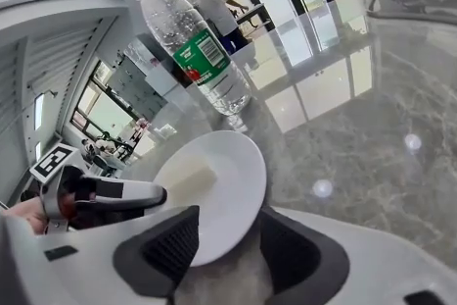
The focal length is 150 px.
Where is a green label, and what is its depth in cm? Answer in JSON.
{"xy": [203, 58], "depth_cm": 16.5}
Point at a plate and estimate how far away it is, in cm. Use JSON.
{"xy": [229, 208], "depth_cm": 11.7}
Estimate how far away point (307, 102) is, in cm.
15.2
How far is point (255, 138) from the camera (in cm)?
16.6
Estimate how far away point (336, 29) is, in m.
0.212
